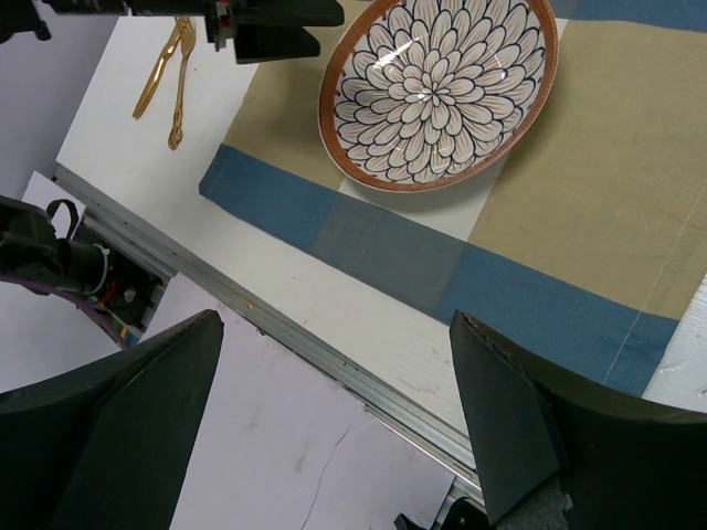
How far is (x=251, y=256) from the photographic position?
460mm

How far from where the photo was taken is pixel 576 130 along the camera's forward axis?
0.32 metres

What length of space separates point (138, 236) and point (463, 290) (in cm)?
43.5

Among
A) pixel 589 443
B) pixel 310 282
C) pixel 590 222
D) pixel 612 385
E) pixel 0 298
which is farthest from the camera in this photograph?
pixel 0 298

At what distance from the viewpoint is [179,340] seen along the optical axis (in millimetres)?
114

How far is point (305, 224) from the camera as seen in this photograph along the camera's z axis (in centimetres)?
42.8

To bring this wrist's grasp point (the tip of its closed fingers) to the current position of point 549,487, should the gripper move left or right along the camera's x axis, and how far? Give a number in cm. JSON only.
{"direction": "right", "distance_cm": 4.1}

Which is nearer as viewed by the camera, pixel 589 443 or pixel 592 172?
pixel 589 443

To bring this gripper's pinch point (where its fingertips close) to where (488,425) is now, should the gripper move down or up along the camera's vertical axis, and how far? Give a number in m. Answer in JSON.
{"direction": "down", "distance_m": 0.023}

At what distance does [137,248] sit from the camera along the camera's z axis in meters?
0.56

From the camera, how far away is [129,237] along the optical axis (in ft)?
1.88

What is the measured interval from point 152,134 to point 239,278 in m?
0.28

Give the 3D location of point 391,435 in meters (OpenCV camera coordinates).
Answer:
(0.031, 0.132, 0.348)

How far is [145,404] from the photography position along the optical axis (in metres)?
0.10

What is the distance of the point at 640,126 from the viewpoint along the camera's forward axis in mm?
302

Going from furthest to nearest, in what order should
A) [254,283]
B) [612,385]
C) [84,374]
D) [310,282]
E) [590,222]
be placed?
1. [254,283]
2. [310,282]
3. [590,222]
4. [612,385]
5. [84,374]

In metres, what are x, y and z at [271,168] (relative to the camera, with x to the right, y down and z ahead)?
(-0.088, -0.111, 0.463)

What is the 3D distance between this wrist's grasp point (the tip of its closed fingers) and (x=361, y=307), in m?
0.24

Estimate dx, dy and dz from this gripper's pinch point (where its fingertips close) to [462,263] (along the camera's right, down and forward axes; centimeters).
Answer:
(9.3, -2.3, 19.6)

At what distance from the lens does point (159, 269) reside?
532 mm

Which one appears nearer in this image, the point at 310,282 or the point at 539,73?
the point at 539,73

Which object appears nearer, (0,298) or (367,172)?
(367,172)

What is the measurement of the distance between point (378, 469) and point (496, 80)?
0.33m

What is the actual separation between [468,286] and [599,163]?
0.421ft

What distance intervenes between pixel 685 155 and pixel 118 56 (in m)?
0.75

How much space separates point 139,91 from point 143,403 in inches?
26.02

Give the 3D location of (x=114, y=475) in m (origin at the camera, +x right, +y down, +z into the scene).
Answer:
(-0.046, 0.040, 0.083)
